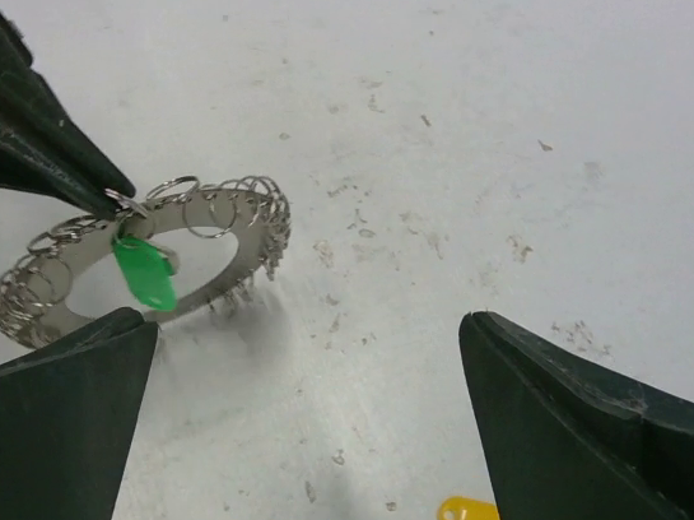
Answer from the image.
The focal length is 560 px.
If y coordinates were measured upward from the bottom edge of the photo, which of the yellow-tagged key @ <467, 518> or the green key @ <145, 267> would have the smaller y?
the yellow-tagged key
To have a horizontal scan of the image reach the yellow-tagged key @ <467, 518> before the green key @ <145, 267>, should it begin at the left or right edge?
right
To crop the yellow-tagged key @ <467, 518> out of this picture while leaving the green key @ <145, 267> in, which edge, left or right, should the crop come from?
right
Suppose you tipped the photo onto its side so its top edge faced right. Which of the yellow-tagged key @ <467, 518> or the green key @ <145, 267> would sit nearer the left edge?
the yellow-tagged key
